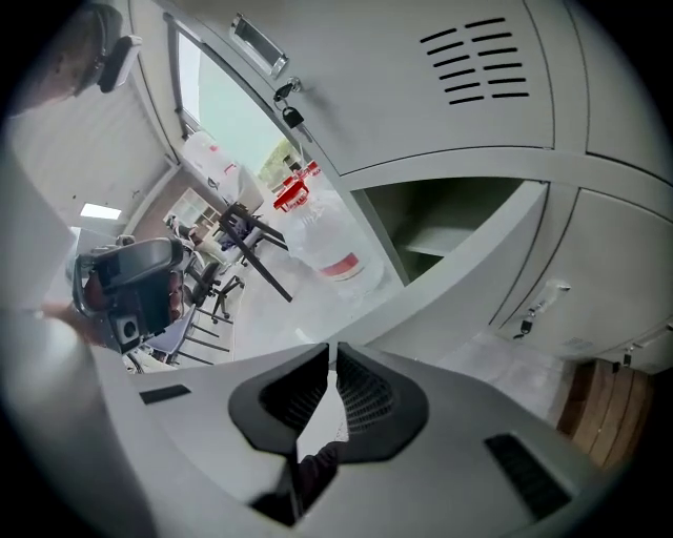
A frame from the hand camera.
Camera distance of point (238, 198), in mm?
~719 mm
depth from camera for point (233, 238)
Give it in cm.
~73.3 cm
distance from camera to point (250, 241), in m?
~0.837 m
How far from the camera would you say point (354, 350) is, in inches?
~3.7 in
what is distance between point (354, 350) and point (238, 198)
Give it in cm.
~91.0 cm
